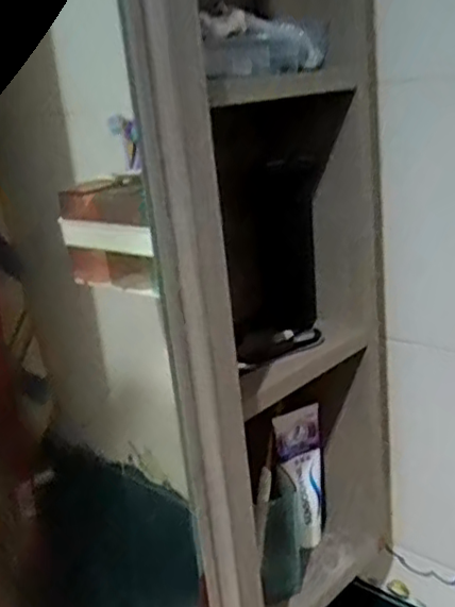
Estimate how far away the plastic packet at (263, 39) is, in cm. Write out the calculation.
Endpoints: (202, 40), (327, 36)
Physical size ≈ 9.6 cm
Apparent size = √((327 - 202)² + (40 - 36)²) = 125 px
Focal length ≈ 680 px
Distance = focal length · physical size / apparent size = 680 · 9.6 / 125 = 52.2 cm
